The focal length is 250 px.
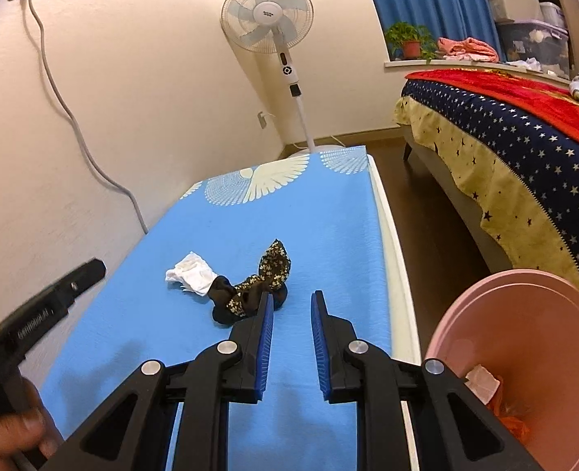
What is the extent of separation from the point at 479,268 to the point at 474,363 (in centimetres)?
43.6

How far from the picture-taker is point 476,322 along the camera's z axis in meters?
0.198

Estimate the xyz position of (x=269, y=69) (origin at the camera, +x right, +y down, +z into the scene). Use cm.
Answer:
(-11.7, -98.7, 126.2)

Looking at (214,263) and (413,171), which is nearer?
(214,263)

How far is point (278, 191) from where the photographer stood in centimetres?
46.2

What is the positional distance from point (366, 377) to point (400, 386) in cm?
1.3

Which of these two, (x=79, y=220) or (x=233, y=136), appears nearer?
(x=79, y=220)

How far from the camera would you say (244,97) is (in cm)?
105.7

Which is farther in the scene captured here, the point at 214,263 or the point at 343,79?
the point at 343,79

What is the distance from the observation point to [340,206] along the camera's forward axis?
0.354 meters

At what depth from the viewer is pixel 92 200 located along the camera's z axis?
35.2cm

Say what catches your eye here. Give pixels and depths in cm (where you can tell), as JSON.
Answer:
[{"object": "wrapper", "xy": [194, 273], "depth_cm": 30.0}, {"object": "pink bin", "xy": [536, 364]}, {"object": "grey cable", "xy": [70, 114]}]

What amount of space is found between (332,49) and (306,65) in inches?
7.20

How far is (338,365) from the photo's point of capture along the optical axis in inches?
2.79

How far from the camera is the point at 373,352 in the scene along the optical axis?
0.071m

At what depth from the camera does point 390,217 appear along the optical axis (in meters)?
0.314

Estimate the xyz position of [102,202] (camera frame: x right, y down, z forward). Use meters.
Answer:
(-0.351, -0.063, 0.375)

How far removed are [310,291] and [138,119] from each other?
0.532 m
